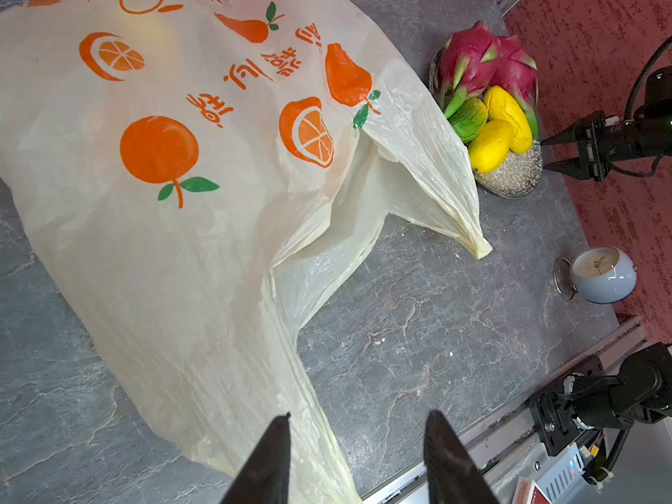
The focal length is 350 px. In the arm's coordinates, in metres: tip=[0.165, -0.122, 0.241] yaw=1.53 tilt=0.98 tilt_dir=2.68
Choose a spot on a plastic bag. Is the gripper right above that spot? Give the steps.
Plastic bag: pixel (206, 126)
Spot straight below the gripper: (204, 400)
Error right in the image ≈ -0.043 m
Error up in the image ≈ 0.148 m
Image right, in the arm's axes = (cos(yaw), sin(yaw)) = (cos(1.53), sin(1.53)) = (0.041, 0.999)
Image up, in the arm's axes = (-sin(yaw), cos(yaw)) = (-0.999, 0.041)
Move = error right × image right + error up × image up = -0.043 × (0.041, 0.999) + 0.148 × (-0.999, 0.041) = (-0.150, -0.037) m
New position = tip + move = (0.165, -0.122) + (-0.150, -0.037) = (0.015, -0.159) m
Length of the move = √((-0.150)² + (-0.037)²) = 0.154 m
Lined up (within 0.02 m)? 0.154 ≥ 0.02, so no
